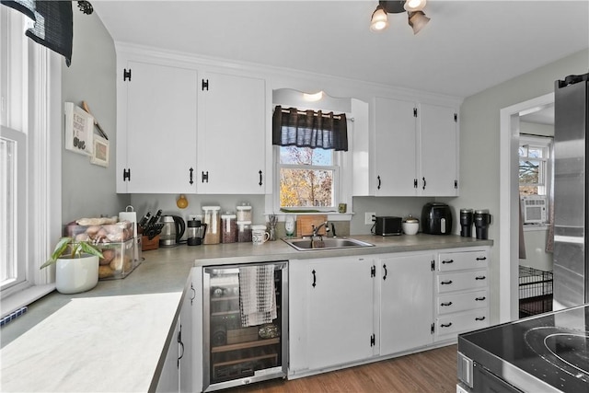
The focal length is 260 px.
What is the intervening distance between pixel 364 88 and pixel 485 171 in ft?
4.72

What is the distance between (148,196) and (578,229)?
2.64m

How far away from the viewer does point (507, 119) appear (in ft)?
7.76

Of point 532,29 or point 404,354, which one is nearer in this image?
point 532,29

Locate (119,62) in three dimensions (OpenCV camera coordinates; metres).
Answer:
(-1.26, -0.97, 1.89)

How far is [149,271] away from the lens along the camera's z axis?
1.42 m

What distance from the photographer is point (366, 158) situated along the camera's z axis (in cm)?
257

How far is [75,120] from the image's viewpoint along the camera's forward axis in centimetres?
128

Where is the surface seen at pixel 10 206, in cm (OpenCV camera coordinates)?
(-108, 4, 100)

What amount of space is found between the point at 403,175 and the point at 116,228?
2415 millimetres

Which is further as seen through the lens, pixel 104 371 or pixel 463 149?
pixel 463 149

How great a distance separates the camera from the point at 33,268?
1.09 m

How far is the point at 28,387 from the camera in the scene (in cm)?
53

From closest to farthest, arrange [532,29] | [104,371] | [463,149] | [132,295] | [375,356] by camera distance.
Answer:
1. [104,371]
2. [132,295]
3. [532,29]
4. [375,356]
5. [463,149]

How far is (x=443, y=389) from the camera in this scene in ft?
6.04

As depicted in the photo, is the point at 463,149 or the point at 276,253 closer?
the point at 276,253

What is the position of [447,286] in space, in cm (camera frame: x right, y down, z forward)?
(136, 80, 233)

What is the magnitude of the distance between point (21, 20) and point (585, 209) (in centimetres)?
230

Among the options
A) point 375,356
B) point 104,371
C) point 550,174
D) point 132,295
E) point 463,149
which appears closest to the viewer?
point 104,371

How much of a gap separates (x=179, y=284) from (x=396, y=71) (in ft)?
7.53

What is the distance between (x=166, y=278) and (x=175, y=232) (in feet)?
3.06

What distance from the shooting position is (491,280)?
249cm

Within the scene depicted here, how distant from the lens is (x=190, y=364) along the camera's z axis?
1643mm
